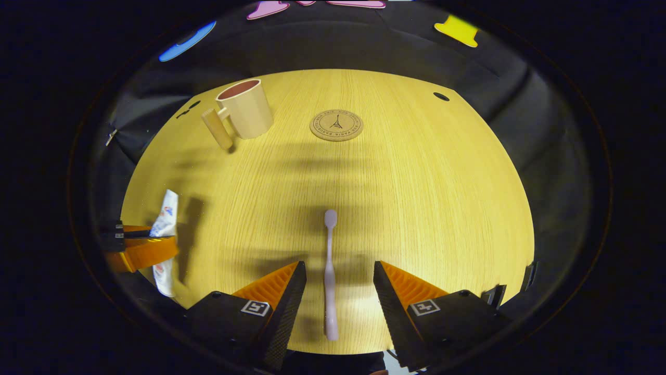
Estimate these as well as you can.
[request] Please tell me the depth of point <324, 69> as seen from the camera. Report lengths in cm.
[reply] 38.8 centimeters
[request] point <310, 80> vs point <210, 149>, which is further away
[reply] Point <310, 80>
[request] how far point <246, 160> from point <205, 150>
Report lengths in cm.
[reply] 13.5 centimeters
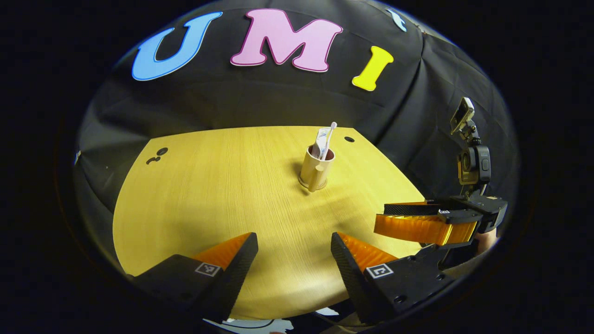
[request] Please tell me the depth of point <186, 181> as seen from the camera. Report lengths in cm.
[reply] 34.9 centimeters
[request] point <380, 156> vs point <399, 154>, which is further away
[reply] Point <399, 154>
[request] how far point <399, 154> from point <241, 112>
Report lengths in cm.
[reply] 94.3 centimeters
